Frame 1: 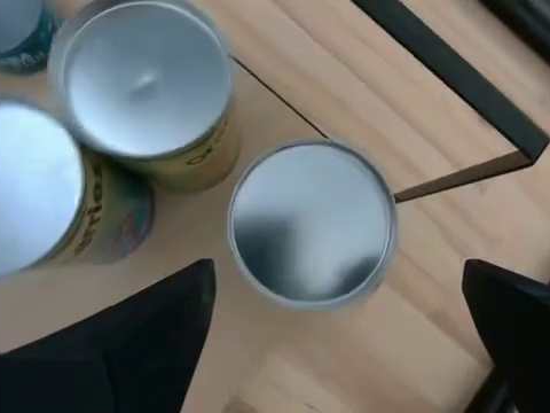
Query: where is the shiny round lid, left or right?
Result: Left
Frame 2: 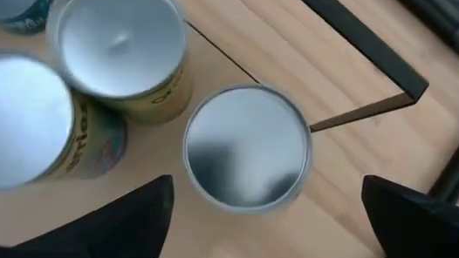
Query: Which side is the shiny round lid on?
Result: Left
